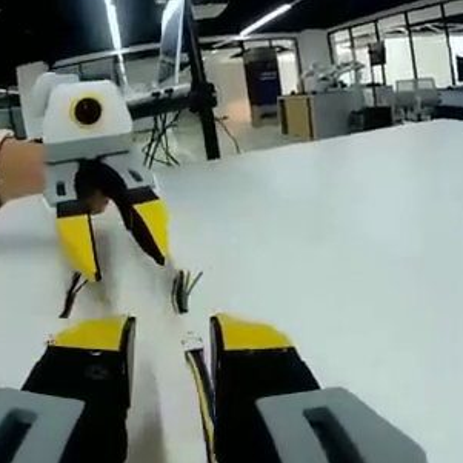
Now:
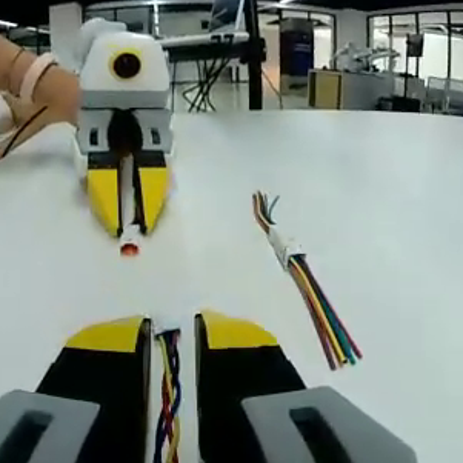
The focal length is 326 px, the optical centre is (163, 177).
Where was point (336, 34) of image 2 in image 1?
[299, 57]
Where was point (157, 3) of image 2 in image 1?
[121, 52]
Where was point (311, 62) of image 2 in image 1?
[278, 89]
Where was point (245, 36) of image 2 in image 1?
[186, 87]
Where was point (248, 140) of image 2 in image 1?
[193, 197]
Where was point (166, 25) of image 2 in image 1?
[132, 73]
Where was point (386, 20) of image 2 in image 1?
[346, 34]
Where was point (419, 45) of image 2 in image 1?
[381, 52]
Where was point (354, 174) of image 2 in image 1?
[294, 221]
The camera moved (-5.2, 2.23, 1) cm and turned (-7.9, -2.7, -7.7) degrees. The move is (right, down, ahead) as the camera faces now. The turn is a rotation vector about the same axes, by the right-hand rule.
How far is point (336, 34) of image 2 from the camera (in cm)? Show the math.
Same point in image 1: (299, 57)
Lens distortion: too large to triangulate
Depth ≈ 496.7 cm
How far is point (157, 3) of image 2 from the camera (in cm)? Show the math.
Same point in image 1: (121, 52)
Lens distortion: too large to triangulate
Depth ≈ 515.8 cm
